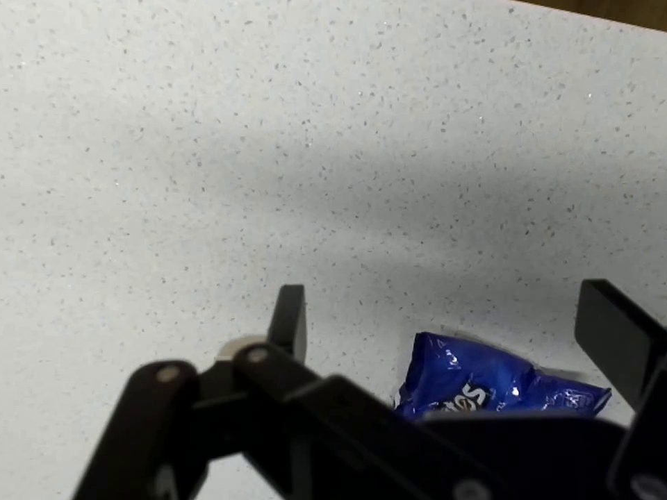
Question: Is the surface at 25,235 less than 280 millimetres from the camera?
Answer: No.

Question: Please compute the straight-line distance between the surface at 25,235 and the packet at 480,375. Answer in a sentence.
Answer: The straight-line distance between the surface at 25,235 and the packet at 480,375 is 331 millimetres.

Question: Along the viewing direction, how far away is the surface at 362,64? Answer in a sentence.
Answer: The image puts the surface at 362,64 at a depth of 303 millimetres.

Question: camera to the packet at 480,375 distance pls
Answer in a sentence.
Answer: The distance from the camera to the packet at 480,375 is 344 millimetres.

